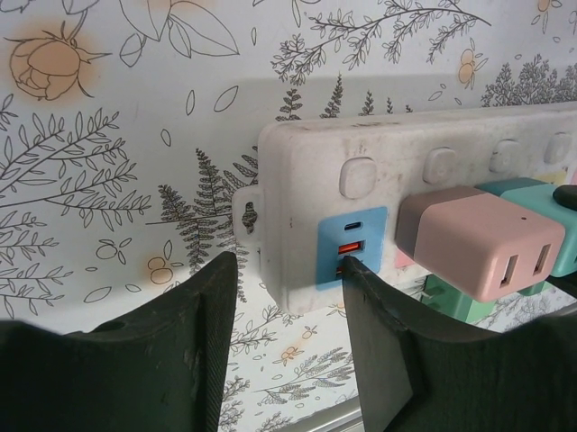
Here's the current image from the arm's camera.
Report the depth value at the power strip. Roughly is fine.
13 cm
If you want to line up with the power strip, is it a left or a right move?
right
